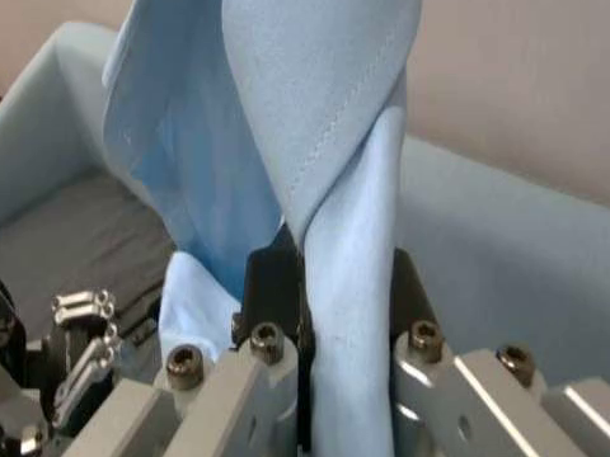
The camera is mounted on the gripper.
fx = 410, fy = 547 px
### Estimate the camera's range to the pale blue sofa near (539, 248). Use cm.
About 57.6 cm.

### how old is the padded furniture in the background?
i can't tell how old it is from a photo.

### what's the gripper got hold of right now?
it's holding a piece of light blue fabric with a stitched seam.

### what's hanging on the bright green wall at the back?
the wall isn't bright green, it's a plain beige-pink colour, and i don't see anything hanging on it.

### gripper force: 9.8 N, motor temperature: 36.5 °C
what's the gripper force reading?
9.8 N

